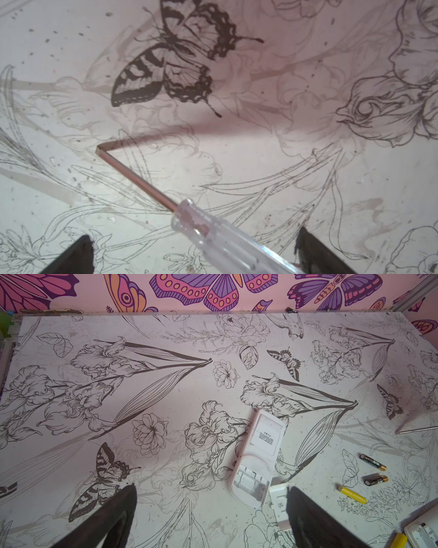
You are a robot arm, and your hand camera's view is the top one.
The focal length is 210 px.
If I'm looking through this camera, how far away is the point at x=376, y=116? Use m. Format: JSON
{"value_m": 0.139}
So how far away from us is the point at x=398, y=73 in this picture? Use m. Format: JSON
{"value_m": 0.132}
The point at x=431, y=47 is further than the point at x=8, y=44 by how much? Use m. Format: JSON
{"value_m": 0.027}
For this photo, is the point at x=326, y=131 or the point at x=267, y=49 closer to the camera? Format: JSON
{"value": "point at x=267, y=49"}
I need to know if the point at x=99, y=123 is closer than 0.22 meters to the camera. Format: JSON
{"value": true}
